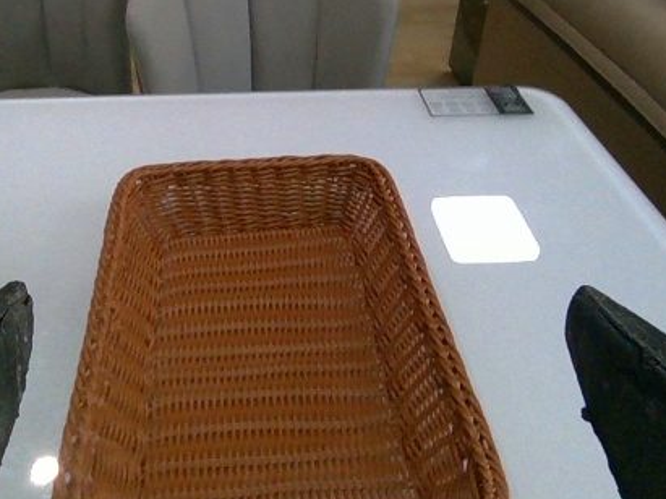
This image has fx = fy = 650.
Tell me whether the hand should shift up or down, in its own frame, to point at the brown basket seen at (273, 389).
Down.
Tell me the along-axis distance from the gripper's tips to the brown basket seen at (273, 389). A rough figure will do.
About 24 centimeters.
